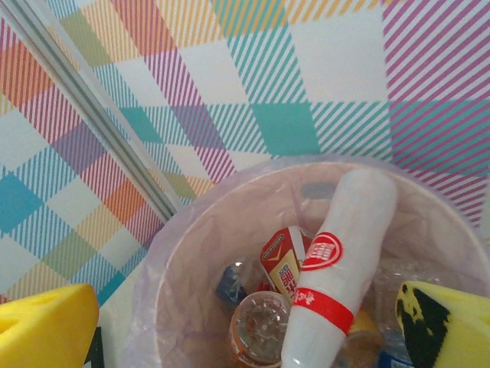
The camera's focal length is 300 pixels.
Prompt: In the picture, is moving to the bottle at pixel (342, 257) from the centre a move towards or away from the left edge?
Response: away from

Prompt: Stitching this image onto the right end of a panorama, would the bottle at pixel (342, 257) sit nearer the stitch line than the far edge?
Response: no

